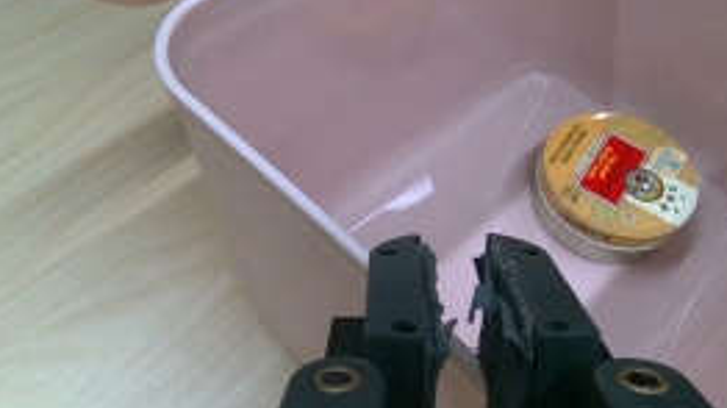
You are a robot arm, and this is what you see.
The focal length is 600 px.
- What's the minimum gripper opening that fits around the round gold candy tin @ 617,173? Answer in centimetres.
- 7.1 cm
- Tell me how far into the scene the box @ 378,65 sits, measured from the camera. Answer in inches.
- 8.8 in
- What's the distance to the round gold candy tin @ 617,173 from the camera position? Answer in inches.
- 10.4 in
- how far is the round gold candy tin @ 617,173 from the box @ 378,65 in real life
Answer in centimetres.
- 11.6 cm
